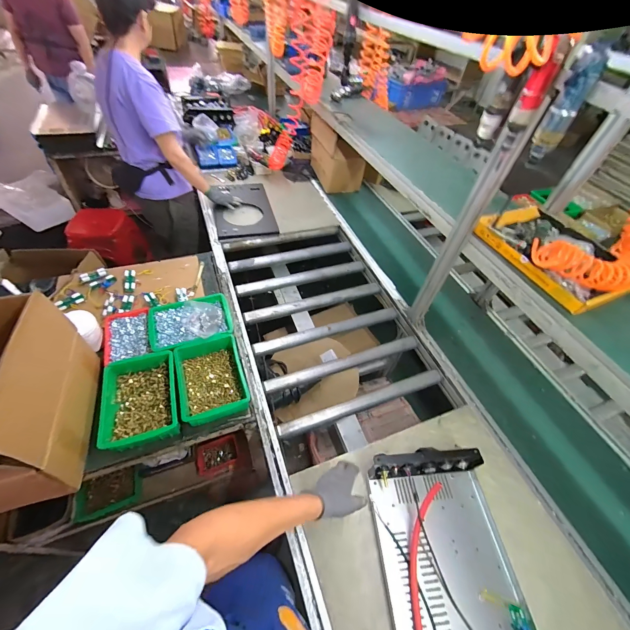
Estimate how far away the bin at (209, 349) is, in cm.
87.6
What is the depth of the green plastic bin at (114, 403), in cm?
82.2
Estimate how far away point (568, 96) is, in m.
0.504
